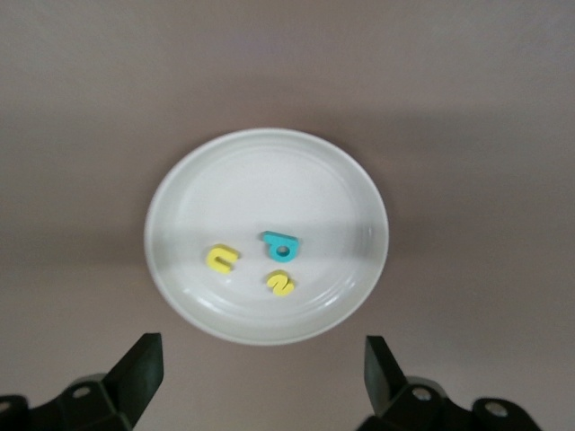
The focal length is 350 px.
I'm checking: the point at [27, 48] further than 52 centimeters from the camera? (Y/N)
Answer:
N
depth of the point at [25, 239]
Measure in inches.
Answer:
11.6 inches
